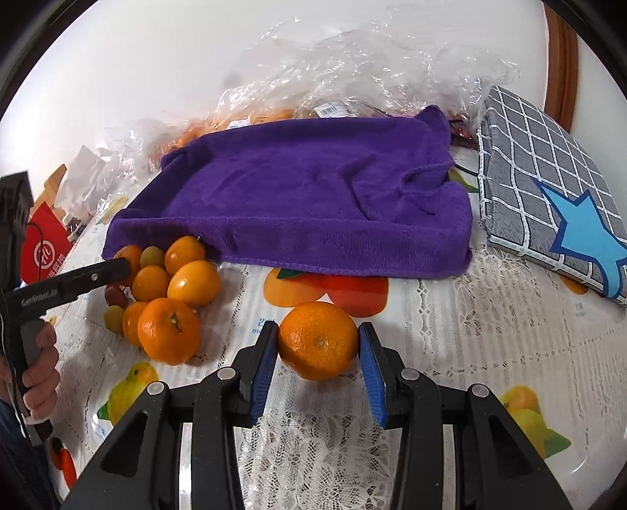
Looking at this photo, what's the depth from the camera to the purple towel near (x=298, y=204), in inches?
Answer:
8.1 in
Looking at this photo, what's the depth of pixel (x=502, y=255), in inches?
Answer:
5.8 in
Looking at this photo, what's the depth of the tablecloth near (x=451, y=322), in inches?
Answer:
5.0 in
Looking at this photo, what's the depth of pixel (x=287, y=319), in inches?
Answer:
4.4 in
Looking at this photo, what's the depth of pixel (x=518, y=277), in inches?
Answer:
5.2 in
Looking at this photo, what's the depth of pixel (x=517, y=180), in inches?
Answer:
6.9 in
